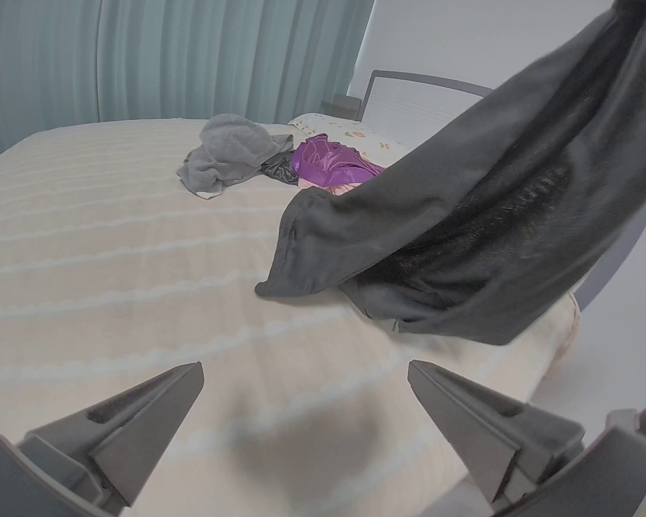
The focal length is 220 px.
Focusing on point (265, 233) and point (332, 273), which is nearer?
point (332, 273)

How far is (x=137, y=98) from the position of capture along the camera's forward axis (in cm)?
90.7

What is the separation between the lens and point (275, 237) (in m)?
0.323

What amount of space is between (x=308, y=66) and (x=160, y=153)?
1335mm

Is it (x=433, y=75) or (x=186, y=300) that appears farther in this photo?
(x=433, y=75)

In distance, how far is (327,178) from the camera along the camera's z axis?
467mm

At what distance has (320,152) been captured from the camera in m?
0.477

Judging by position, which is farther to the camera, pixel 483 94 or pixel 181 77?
pixel 181 77

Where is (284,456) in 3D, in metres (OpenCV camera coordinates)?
(-0.026, 0.144, 0.128)

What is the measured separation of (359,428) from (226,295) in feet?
0.594

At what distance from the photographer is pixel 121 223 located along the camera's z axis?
0.252 metres

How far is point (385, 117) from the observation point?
109.1cm

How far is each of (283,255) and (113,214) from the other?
0.283 m

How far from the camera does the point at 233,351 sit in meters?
0.181

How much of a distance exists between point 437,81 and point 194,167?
1078 mm

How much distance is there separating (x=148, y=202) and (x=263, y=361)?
328mm

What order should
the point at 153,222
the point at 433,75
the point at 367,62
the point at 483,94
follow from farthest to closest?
1. the point at 367,62
2. the point at 433,75
3. the point at 483,94
4. the point at 153,222

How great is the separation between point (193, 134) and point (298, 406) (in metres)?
0.889

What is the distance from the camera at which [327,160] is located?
463mm

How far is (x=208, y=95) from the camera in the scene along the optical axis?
3.626 ft

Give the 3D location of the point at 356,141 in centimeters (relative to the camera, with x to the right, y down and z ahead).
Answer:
(12.9, -42.7, 76.4)

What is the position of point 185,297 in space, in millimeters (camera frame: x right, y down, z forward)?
(-143, 41, 207)

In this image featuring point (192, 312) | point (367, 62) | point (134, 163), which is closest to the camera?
point (192, 312)
